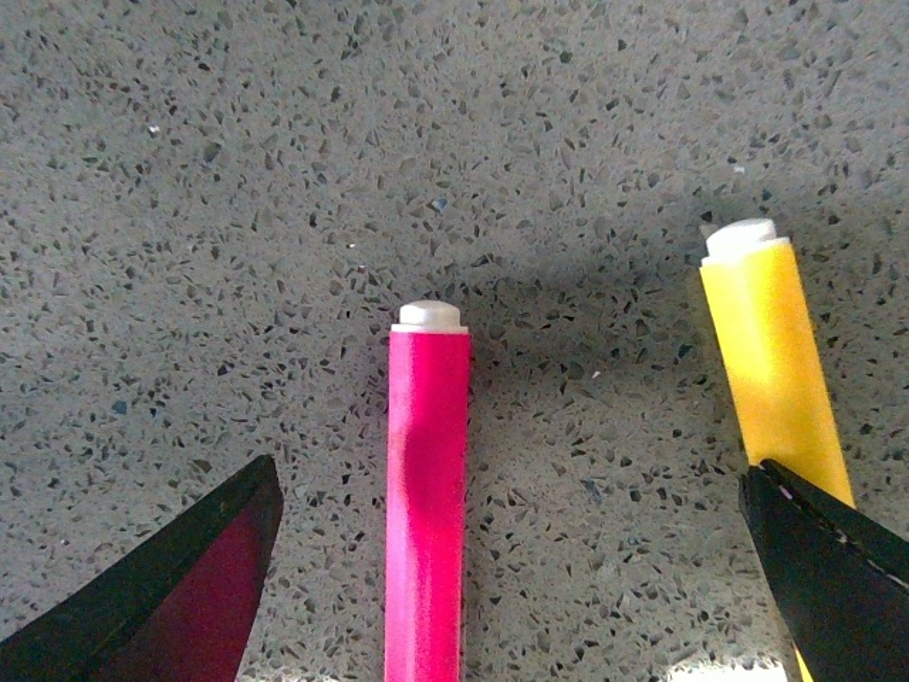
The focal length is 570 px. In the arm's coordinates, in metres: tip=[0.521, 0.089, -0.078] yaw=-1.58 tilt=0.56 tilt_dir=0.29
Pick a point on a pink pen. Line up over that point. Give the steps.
Pink pen: pixel (431, 341)
Spot straight below the gripper: (505, 461)
Offset right in the image: about -0.013 m
Offset up in the image: about 0.023 m
Image right, in the arm's axes = (cos(yaw), sin(yaw)) = (cos(-1.58), sin(-1.58)) = (-0.009, -1.000)
Image up, in the arm's axes = (-sin(yaw), cos(yaw)) = (1.000, -0.009)
Move = offset right * image right + offset up * image up = -0.013 * (-0.009, -1.000) + 0.023 * (1.000, -0.009) = (0.023, 0.013) m
Goal = tip + move = (0.521, 0.089) + (0.023, 0.013) = (0.544, 0.102) m
Length of the move = sqrt(0.023^2 + 0.013^2) = 0.026 m
Lined up to begin with (within 0.02 m)? 0.026 >= 0.02, so no
